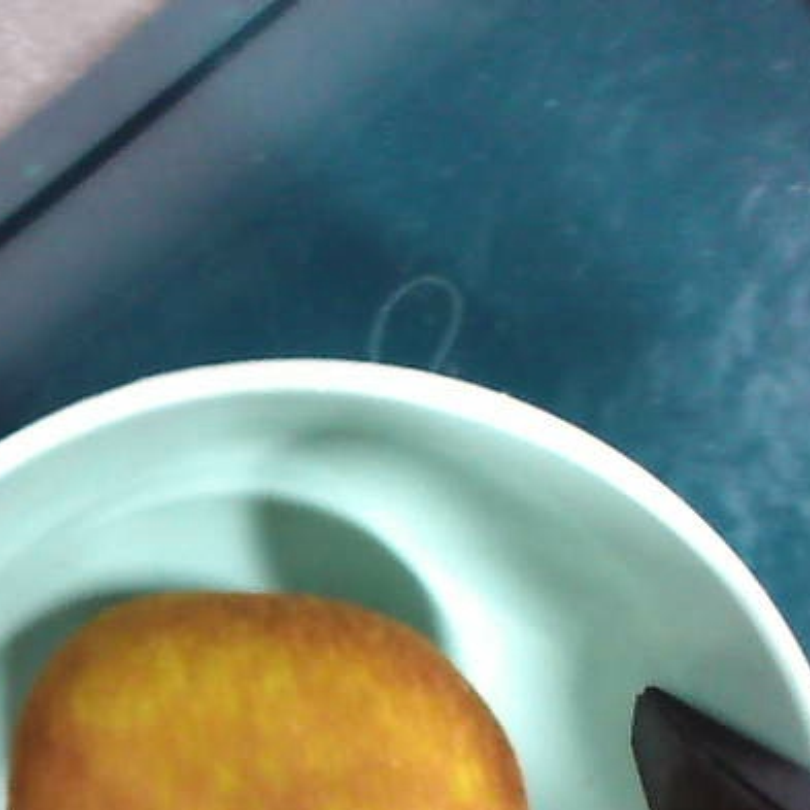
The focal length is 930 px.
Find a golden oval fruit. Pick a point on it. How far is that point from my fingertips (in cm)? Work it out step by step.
Where the fingertips would meet: pixel (319, 720), depth ≈ 12.3 cm
Golden oval fruit: pixel (266, 792), depth ≈ 10.8 cm
Ahead = object depth - fingertip depth = 10.8 - 12.3 = -1.5 cm
Right of the fingertips ≈ -0.6 cm
Down from the fingertips ≈ 0.5 cm
Total distance = sqrt(ahead^2 + right^2 + down^2) = sqrt((-1.5)^2 + (-0.6)^2 + 0.5^2) = 1.7 cm
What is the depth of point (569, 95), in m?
0.154
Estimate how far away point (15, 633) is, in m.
0.131
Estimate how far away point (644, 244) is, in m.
0.155
